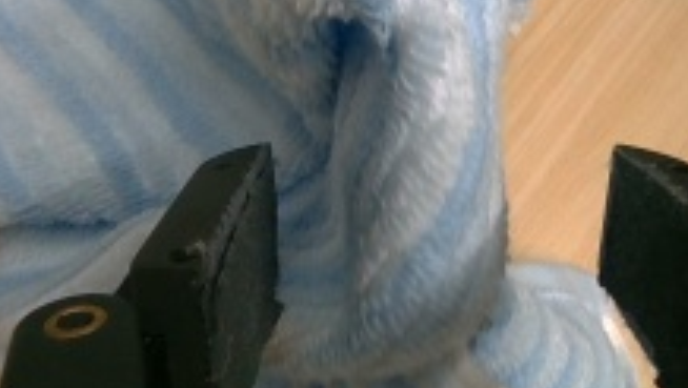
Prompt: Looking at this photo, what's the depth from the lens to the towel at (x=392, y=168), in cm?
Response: 9.6

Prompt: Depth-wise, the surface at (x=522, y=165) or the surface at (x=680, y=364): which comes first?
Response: surface at (x=680, y=364)

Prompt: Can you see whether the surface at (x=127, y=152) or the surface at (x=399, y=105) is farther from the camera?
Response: surface at (x=127, y=152)

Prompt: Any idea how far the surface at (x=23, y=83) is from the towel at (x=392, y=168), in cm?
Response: 9.4

